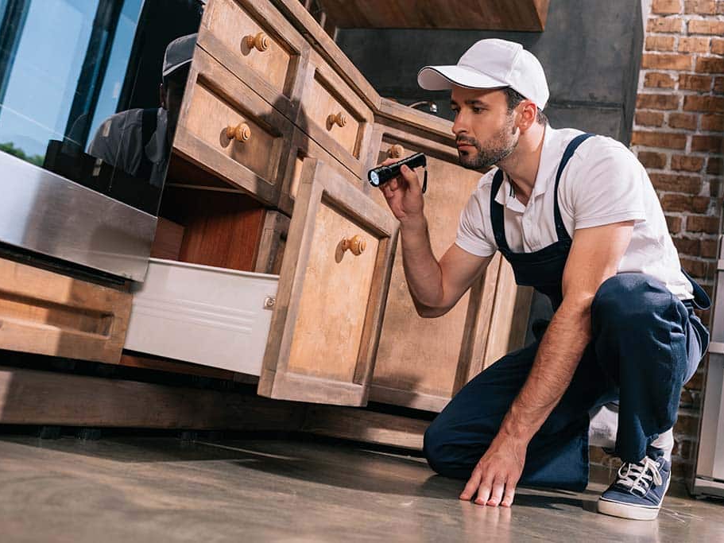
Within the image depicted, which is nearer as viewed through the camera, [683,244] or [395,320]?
[395,320]

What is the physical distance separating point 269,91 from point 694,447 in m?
2.01

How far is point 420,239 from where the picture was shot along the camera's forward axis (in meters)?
1.87

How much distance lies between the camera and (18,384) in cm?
122

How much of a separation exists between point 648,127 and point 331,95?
1.56 m

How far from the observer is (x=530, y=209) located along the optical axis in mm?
1721

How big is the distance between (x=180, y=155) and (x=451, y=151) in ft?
3.29

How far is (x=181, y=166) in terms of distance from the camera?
1.65m

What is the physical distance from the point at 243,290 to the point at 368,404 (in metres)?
1.19

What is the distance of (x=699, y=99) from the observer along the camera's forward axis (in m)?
3.06

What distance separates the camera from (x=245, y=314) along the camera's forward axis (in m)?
1.37

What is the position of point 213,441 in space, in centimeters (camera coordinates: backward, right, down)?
(-178, -32, 37)

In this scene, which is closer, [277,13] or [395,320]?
[277,13]

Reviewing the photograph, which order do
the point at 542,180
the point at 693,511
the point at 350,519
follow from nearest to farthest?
the point at 350,519, the point at 542,180, the point at 693,511

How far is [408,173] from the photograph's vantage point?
5.97 ft

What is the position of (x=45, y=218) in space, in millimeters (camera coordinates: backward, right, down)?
(-1230, -469, -79)

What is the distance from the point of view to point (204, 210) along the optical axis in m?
1.92

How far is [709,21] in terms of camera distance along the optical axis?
3.11 m

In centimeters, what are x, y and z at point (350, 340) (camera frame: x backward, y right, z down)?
(-168, -2, 14)

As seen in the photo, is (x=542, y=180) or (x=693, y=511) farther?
(x=693, y=511)

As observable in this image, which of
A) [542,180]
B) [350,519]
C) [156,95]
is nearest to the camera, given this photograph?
[350,519]

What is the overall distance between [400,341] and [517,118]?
0.78m

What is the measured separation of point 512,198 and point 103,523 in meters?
1.24
